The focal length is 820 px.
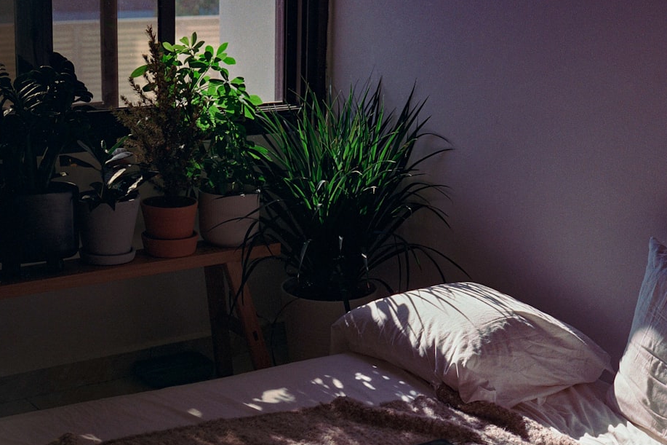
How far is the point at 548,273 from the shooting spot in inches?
102

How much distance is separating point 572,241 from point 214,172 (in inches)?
46.9

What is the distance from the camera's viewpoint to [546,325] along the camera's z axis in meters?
2.23

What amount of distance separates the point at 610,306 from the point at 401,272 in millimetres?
1035

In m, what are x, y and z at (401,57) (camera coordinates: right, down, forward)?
(0.26, -0.62, 3.12)

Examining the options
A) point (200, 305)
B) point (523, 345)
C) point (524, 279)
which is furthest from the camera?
point (200, 305)

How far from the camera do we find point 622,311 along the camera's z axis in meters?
2.36

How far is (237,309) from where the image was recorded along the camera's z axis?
9.50 ft

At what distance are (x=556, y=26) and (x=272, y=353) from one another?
62.9 inches

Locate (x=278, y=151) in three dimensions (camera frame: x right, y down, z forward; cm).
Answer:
(-22, -29, 338)

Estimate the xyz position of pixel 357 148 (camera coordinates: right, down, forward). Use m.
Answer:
(0.09, -0.26, 2.91)

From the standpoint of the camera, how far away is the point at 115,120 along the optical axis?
2964 millimetres

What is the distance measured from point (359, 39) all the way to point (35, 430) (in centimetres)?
202

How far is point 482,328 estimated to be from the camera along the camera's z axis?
2.18m

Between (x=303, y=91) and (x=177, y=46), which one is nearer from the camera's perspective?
(x=177, y=46)

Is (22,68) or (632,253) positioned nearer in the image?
(632,253)

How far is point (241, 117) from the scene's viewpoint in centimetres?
305

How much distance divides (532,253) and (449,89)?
667 mm

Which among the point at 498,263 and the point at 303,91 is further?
the point at 303,91

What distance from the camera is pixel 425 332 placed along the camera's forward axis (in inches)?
89.1

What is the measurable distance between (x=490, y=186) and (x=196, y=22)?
1.30 m

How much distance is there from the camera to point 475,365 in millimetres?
2086

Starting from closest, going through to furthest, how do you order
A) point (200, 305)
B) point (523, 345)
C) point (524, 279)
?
point (523, 345) < point (524, 279) < point (200, 305)
